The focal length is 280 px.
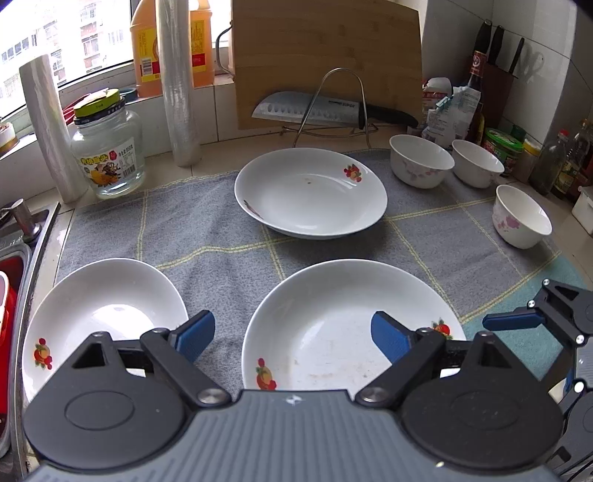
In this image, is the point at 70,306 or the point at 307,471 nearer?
the point at 307,471

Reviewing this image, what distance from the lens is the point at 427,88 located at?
47.7cm

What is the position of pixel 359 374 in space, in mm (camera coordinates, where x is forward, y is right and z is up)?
(202, 53, -100)

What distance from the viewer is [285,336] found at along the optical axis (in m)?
0.21

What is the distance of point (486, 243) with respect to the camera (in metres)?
0.32

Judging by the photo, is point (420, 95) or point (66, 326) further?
point (420, 95)

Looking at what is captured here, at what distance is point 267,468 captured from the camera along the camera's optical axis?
3.6 centimetres

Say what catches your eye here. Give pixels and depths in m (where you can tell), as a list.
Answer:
- sink [22, 237]
- glass jar [109, 156]
- knife [288, 106]: 0.375 m
- cutting board [326, 56]: 0.356 m
- grey checked cloth [208, 237]: 0.286 m

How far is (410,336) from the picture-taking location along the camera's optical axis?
0.342ft

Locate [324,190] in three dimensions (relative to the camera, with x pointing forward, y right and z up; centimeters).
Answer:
(36.1, 4.1, 7.8)

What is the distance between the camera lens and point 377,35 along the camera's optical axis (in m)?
0.36

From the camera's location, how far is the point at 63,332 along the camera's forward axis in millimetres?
195

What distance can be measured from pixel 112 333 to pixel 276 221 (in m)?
0.21

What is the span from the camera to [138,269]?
0.22 meters

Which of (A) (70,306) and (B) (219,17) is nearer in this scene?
(A) (70,306)

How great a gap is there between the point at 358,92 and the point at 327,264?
0.32 metres

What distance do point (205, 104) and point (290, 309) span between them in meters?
0.38

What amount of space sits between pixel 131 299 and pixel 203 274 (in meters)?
0.08
